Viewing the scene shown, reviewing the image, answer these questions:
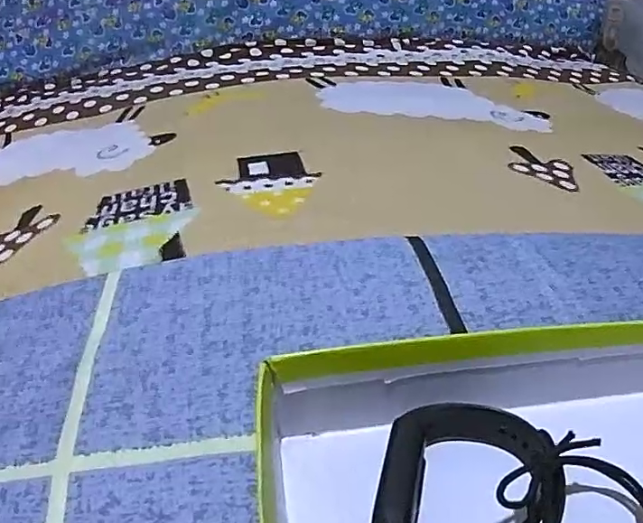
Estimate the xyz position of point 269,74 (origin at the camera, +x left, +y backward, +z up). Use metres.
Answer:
(0.105, -0.982, 0.345)

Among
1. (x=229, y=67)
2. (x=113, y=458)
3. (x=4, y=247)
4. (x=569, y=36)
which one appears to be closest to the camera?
(x=113, y=458)

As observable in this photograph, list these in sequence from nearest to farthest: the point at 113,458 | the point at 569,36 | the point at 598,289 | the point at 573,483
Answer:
the point at 573,483 → the point at 113,458 → the point at 598,289 → the point at 569,36

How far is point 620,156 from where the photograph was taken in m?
0.649

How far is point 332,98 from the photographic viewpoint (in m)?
0.841

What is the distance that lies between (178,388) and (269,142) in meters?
0.494

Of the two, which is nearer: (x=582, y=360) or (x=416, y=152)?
(x=582, y=360)

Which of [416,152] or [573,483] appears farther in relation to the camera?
[416,152]

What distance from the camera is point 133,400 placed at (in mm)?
199

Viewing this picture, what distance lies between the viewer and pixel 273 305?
9.55 inches

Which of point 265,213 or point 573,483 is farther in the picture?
point 265,213

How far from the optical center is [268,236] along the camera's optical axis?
441mm

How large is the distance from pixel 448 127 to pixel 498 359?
1.931 feet

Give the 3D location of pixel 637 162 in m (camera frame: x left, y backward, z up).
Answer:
(-0.394, -0.636, 0.151)

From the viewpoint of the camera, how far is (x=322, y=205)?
0.495 m

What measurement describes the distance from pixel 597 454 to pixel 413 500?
74 mm

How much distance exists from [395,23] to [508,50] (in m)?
0.268

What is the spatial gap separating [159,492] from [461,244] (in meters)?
0.192

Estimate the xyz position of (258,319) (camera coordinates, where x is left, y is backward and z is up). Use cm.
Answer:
(2.7, -23.6, -2.4)

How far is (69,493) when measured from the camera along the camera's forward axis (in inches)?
6.42

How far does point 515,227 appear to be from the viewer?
456 millimetres

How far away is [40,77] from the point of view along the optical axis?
1.079 metres

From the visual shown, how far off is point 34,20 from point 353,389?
121.6 cm
